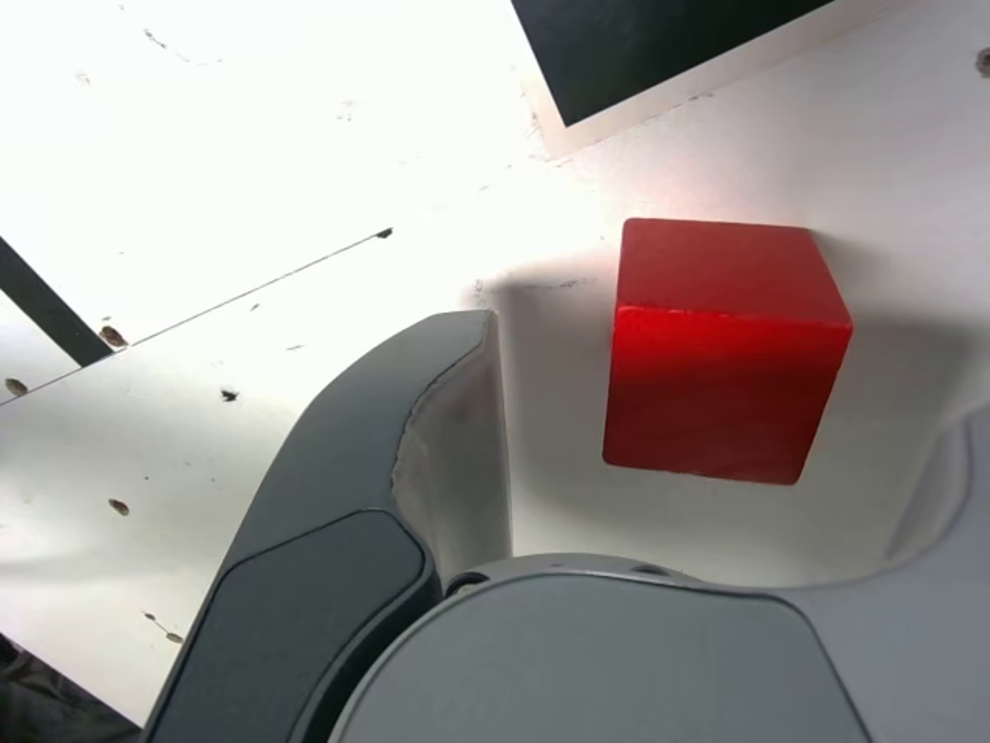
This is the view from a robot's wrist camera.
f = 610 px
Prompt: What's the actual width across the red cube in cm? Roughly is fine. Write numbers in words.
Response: four centimetres

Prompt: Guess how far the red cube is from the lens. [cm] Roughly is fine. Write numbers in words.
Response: ten centimetres

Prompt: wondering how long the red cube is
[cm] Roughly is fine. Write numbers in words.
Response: five centimetres

